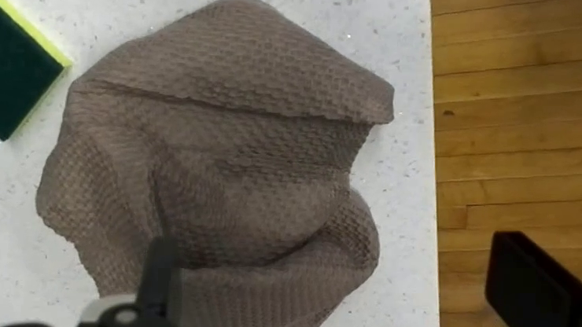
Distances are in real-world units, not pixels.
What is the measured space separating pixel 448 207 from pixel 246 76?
109.4 centimetres

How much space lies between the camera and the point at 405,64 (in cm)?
32.0

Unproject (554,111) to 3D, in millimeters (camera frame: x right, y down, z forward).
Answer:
(511, -100, 1198)

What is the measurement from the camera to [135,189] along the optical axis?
25.4 centimetres

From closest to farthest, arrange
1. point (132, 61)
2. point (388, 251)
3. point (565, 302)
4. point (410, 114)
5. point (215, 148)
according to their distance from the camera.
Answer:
point (565, 302) → point (132, 61) → point (215, 148) → point (410, 114) → point (388, 251)

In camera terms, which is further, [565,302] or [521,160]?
[521,160]

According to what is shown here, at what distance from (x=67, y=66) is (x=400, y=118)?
198 mm

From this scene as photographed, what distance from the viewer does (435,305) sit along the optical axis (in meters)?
0.379

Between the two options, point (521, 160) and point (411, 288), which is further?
point (521, 160)

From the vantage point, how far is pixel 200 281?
10.17 inches

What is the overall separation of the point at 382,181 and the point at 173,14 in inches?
6.11

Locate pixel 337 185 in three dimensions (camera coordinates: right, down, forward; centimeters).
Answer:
(2.5, 1.2, 32.6)

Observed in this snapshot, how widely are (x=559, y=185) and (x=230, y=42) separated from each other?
1.136 meters

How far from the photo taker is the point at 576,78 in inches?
45.96

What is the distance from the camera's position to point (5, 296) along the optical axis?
1.412ft

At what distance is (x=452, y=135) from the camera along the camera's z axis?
4.071ft

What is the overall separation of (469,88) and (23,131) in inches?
39.03

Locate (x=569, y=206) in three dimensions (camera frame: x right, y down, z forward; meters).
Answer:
(0.578, 0.092, 1.274)

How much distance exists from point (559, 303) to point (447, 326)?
1.402m

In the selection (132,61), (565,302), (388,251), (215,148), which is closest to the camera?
(565,302)

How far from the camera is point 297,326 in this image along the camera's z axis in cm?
38.2

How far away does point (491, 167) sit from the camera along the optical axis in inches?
49.53

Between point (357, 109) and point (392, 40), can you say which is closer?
point (357, 109)
